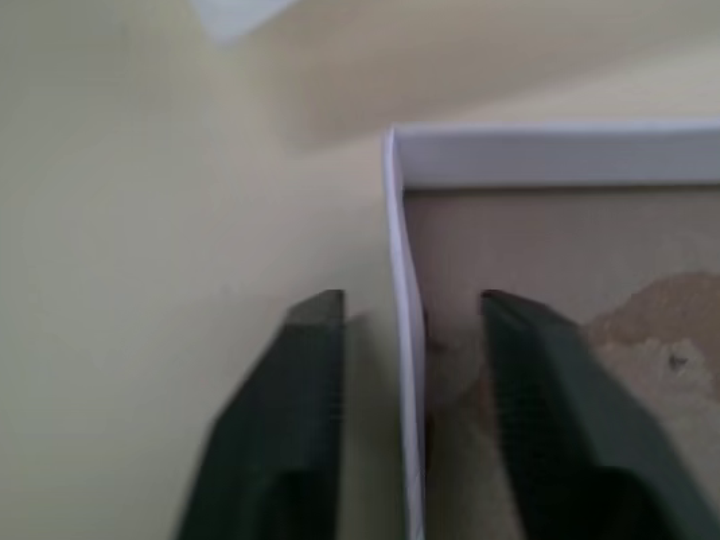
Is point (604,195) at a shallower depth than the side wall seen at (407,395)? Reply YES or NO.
NO

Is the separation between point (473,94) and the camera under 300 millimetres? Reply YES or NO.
YES

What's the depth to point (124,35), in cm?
13.0

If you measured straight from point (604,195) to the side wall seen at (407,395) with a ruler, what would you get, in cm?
7.0

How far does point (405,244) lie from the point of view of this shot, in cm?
10.5

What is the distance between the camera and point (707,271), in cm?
11.4

